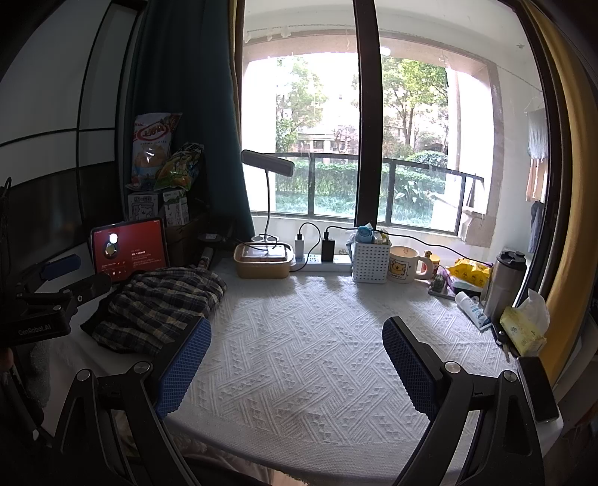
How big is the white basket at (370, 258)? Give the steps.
Actual size ≈ 9.7 cm
Opposite edges: (352, 261), (388, 264)
Size in pixels = √((388 − 352)² + (264 − 261)²) = 36 px
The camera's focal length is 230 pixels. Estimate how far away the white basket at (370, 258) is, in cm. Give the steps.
Depth = focal length × actual size ÷ size in pixels = 230 × 9.7 ÷ 36 = 62.0 cm
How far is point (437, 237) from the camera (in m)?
1.954
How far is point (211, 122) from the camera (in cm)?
54.1
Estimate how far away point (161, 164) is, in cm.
63.4
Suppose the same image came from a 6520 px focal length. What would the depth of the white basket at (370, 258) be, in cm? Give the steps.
Depth = focal length × actual size ÷ size in pixels = 6520 × 9.7 ÷ 36 = 1756.8 cm
